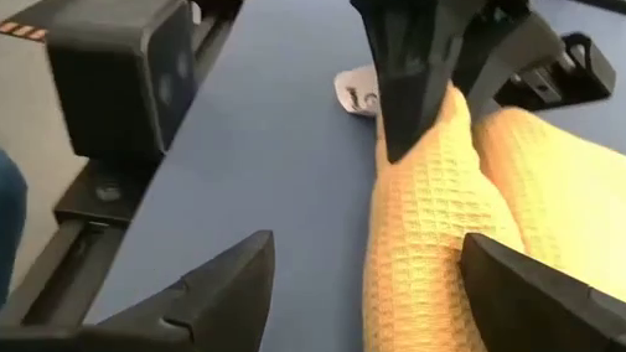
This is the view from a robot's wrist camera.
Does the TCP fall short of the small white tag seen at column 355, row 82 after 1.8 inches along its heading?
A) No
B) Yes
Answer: B
